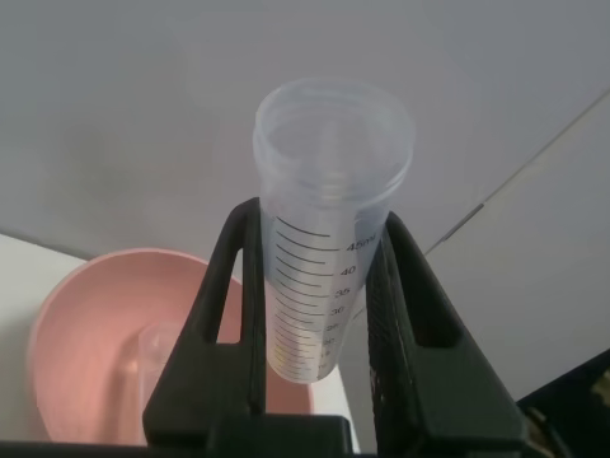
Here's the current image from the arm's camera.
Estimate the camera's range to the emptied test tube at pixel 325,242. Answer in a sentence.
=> Looking through the camera, the emptied test tube at pixel 325,242 is about 10.4 cm away.
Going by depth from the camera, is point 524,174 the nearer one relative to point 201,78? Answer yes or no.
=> no
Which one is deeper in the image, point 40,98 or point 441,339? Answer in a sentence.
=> For point 441,339 versus point 40,98, the deeper object is point 40,98.
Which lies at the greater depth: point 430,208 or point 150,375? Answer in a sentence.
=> Measured from the camera, the farther of point 430,208 and point 150,375 is point 430,208.
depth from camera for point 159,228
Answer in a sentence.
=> Looking through the camera, point 159,228 is about 29.0 cm away.
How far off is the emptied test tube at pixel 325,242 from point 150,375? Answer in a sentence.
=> The straight-line distance between point 150,375 and the emptied test tube at pixel 325,242 is 18.5 cm.
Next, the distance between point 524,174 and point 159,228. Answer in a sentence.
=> The segment joining point 524,174 and point 159,228 has a length of 27.8 cm.
